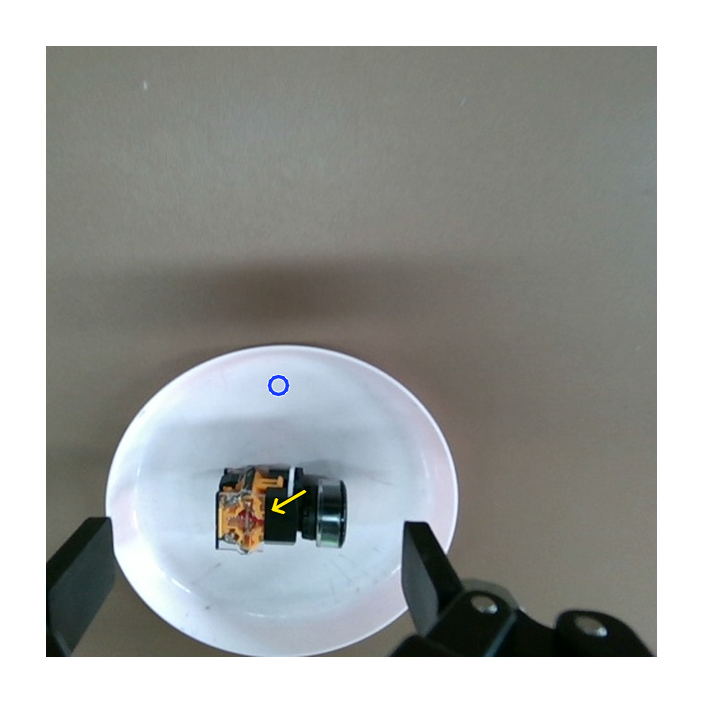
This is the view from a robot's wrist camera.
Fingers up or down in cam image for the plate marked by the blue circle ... up
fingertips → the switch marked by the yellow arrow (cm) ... 8
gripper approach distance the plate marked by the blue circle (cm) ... 10
